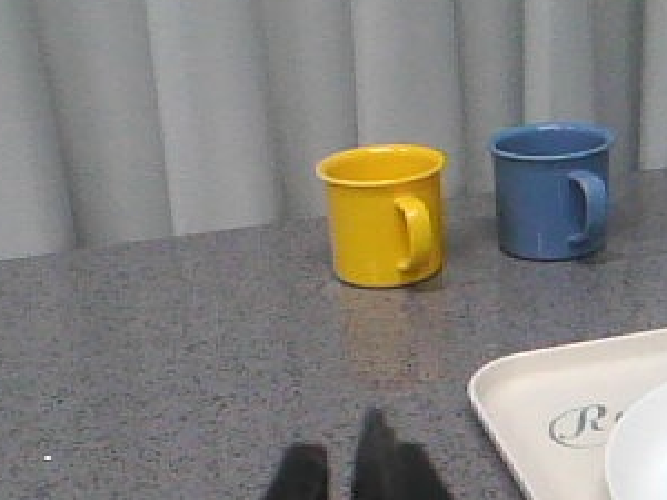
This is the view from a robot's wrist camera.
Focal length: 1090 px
**Going by depth from the camera, is pixel (x=603, y=156) the nearer one relative to pixel (x=445, y=425)? Return JSON.**
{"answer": false}

**I wonder if pixel (x=514, y=1) is further away from the camera than pixel (x=70, y=370). Return JSON.**
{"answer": true}

**I'm trying to tell which is farther from the camera, pixel (x=181, y=496) or pixel (x=323, y=338). Return JSON.**
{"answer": "pixel (x=323, y=338)"}

**camera to pixel (x=72, y=310) distance pls
Answer in inches. Return JSON.**
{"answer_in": 26.2}

**Roughly how far is pixel (x=514, y=1) from pixel (x=72, y=310) in the actual scene? Answer in inches. Return JSON.**
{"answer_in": 14.6}

